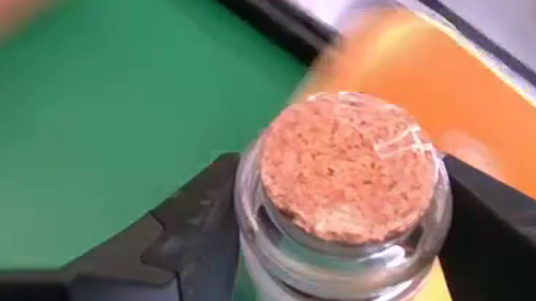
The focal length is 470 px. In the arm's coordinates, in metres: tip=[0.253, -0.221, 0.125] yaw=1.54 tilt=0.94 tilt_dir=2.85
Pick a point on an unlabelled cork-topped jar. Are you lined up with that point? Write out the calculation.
Unlabelled cork-topped jar: at (343, 218)
Going straight down, the gripper lands at: (336, 179)
Gap right in the picture ~ -0.011 m
Gap up in the picture ~ -0.017 m
Picture right, in the arm's axes = (cos(yaw), sin(yaw)) = (cos(1.54), sin(1.54)) = (0.031, 1.000)
Picture up, in the arm's axes = (-sin(yaw), cos(yaw)) = (-1.000, 0.031)
Move = gap right * picture right + gap up * picture up = -0.011 * (0.031, 1.000) + (-0.017) * (-1.000, 0.031) = (0.017, -0.012) m
Goal = tip + move = (0.253, -0.221) + (0.017, -0.012) = (0.270, -0.233) m
Length of the move = sqrt(0.017**2 + (-0.012)**2) = 0.021 m
Lined up (within 0.02 m)? 0.021 >= 0.02, so no
